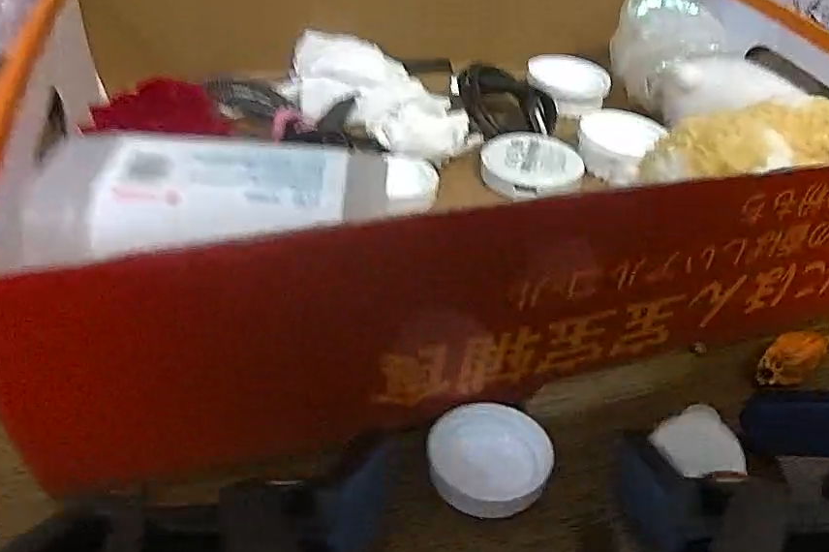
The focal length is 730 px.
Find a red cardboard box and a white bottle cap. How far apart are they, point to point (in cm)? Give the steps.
Red cardboard box: pixel (171, 364), depth ≈ 13.1 cm
White bottle cap: pixel (489, 456), depth ≈ 16.8 cm
Difference across the image ≈ 6.7 cm
Depth difference = 16.8 - 13.1 = 3.7 cm
Total distance = √(difference across the image² + depth difference²) = √(6.7² + 3.7²) = 7.7 cm
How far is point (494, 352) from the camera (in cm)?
17.1
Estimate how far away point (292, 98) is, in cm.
30.3
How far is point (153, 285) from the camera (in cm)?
11.8
